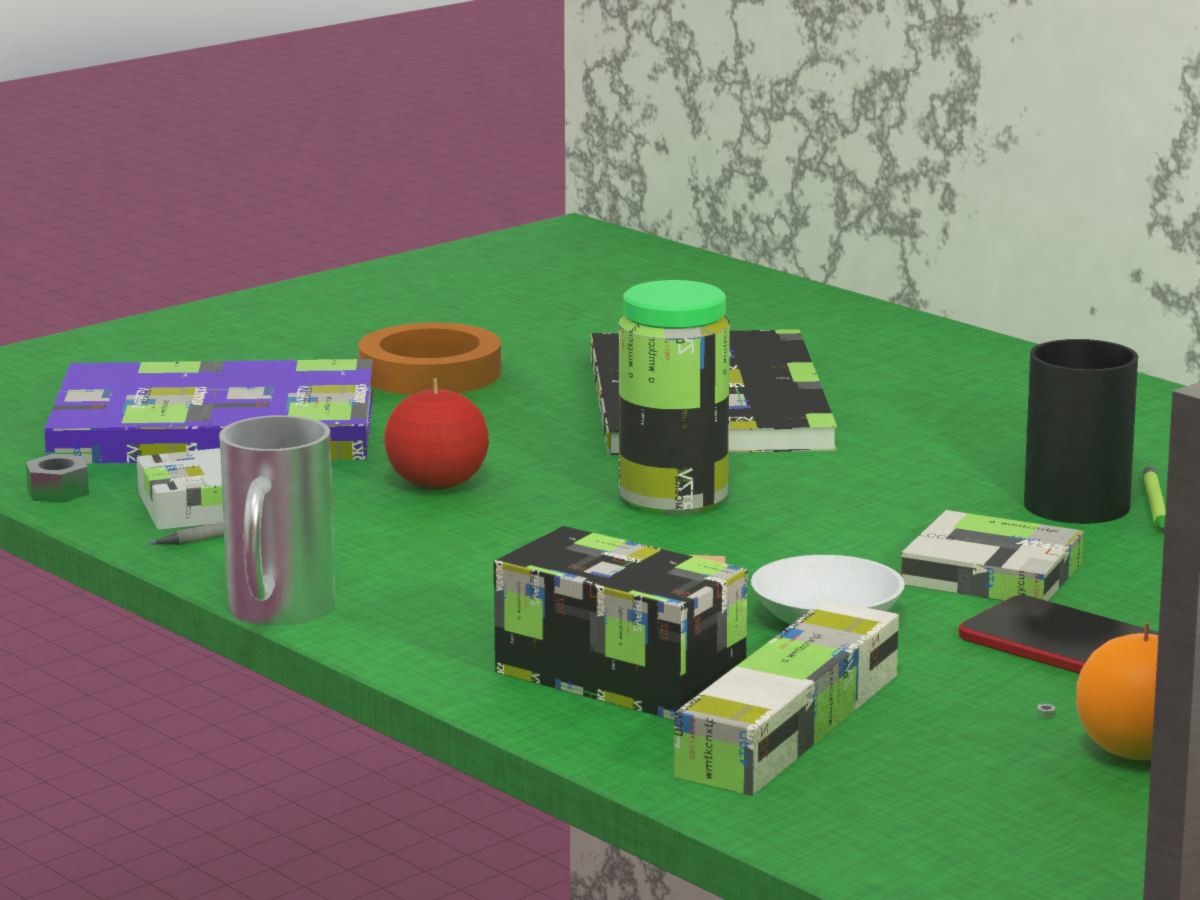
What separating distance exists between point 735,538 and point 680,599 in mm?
297

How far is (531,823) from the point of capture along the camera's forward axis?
3.459 metres

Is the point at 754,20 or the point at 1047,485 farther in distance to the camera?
the point at 754,20

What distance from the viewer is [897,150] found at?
8.435 ft

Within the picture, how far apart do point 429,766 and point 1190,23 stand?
156.2 centimetres

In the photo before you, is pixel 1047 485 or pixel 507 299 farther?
pixel 507 299

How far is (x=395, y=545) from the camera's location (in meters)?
2.089

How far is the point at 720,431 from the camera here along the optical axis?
6.999 ft

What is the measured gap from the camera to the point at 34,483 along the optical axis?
2168 mm

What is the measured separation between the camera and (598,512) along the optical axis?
7.044 feet

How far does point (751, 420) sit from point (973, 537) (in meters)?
0.281

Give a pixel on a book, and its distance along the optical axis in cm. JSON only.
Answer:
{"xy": [203, 404], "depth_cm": 228.5}

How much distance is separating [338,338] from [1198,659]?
1.239 m

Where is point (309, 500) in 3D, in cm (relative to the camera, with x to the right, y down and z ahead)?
(-17.5, 3.0, 194.2)

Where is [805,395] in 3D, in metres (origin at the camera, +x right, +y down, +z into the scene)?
(0.149, -0.039, 2.326)

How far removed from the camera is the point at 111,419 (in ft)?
7.396

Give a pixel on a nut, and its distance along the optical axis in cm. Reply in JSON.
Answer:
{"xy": [57, 478], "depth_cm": 216.3}

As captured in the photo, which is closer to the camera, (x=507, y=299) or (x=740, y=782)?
(x=740, y=782)

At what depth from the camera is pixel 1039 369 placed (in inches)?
83.01
